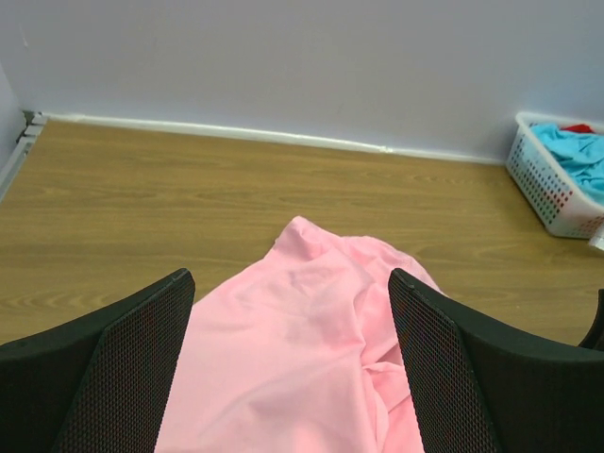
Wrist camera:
> Camera distance of pixel (20, 29)?
0.506 m
> quick q: pixel (178, 222) under 1.1 m from the cam?
yes
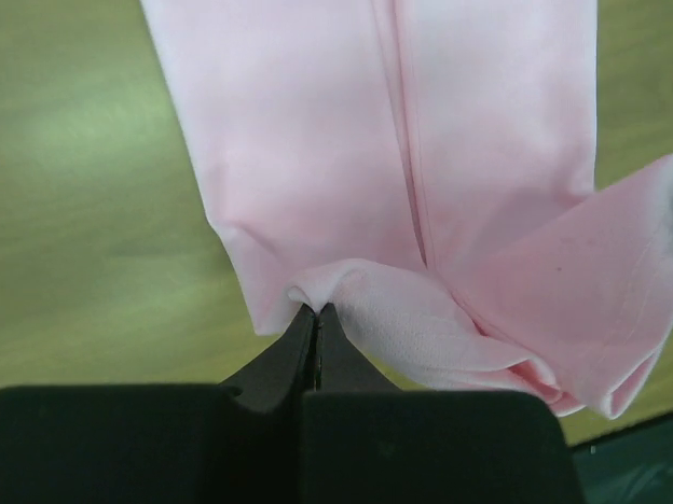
> Camera distance of pixel (499, 310)?
0.201 m
> quick q: pixel (139, 101) under 0.094 m from the cam?
no
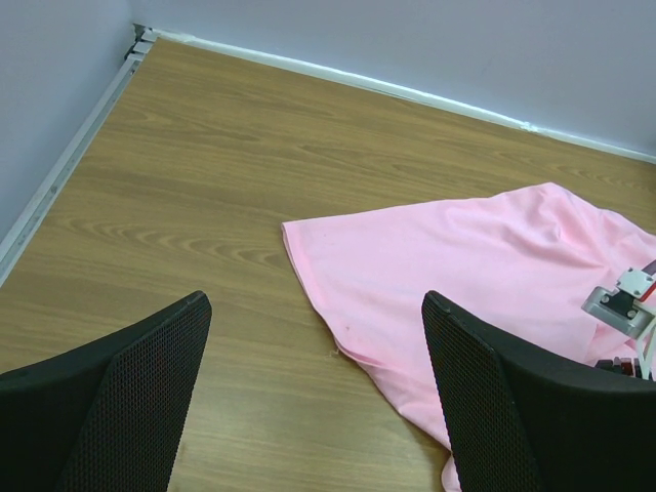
> Camera distance of pixel (546, 333)?
0.432 m
> quick q: pixel (273, 404) under 0.7 m from the cam?
yes
